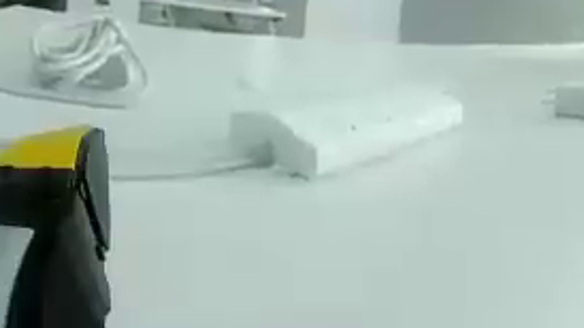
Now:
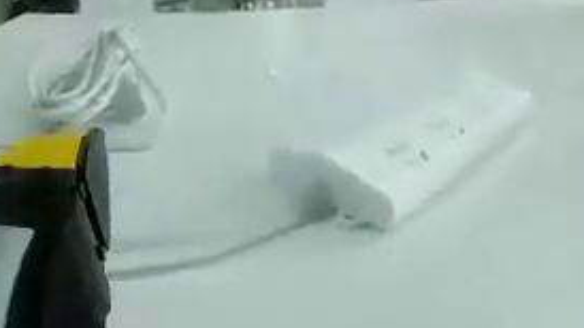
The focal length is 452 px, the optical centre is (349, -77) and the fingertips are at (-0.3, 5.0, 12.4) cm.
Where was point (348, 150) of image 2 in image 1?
[291, 114]
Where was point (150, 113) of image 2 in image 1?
[132, 84]
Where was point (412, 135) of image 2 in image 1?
[348, 114]
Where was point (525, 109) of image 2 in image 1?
[455, 115]
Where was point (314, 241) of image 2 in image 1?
[253, 179]
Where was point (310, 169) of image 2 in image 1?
[261, 129]
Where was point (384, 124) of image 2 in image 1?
[327, 104]
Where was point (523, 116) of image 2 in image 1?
[452, 120]
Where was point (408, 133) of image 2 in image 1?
[345, 113]
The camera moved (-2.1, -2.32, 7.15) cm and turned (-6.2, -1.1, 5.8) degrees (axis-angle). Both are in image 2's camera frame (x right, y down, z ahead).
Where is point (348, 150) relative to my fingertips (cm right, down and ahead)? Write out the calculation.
Same point in image 1: (291, 114)
Lens distortion: large, but it has little effect on this depth
With the camera's turn undone = (291, 114) rotated by (6.2, 1.1, -5.8) degrees = (318, 63)
Disparity in y = 63 − 150 = -87 px
Pixels from centre = 63 − (-77) = 140 px
Depth = (focal length × move down − pixels from centre × move ahead) / disparity = (452 × (-2.32) − 140 × 7.15) / (-87) = (-1048.64 − 1001) / (-87) = -2049.64 / (-87) = 23.6 cm
Right of the camera ≈ -0.1 cm
Down from the camera ≈ 13.0 cm
From the fingertips = (right, down, depth) − fingertips = (-0.1, 13.0, 23.6) − (-0.3, 5.0, 12.4) = (0.2, 8.0, 11.2) cm
Is that point where the fingertips would close? no
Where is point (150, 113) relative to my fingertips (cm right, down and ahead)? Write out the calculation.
Same point in image 1: (132, 84)
Lens distortion: large, but it has little effect on this depth
With the camera's turn undone = (132, 84) rotated by (6.2, 1.1, -5.8) degrees = (164, 49)
Disparity in y = 49 − 113 = -64 px
Pixels from centre = 49 − (-77) = 126 px
Depth = (focal length × move down − pixels from centre × move ahead) / disparity = (452 × (-2.32) − 126 × 7.15) / (-64) = (-1048.64 − 900.9) / (-64) = -1949.54 / (-64) = 30.5 cm
Right of the camera ≈ -15.5 cm
Down from the camera ≈ 14.8 cm
From the fingertips = (right, down, depth) − fingertips = (-15.5, 14.8, 30.5) − (-0.3, 5.0, 12.4) = (-15.2, 9.8, 18.1) cm
Is that point where the fingertips would close? no
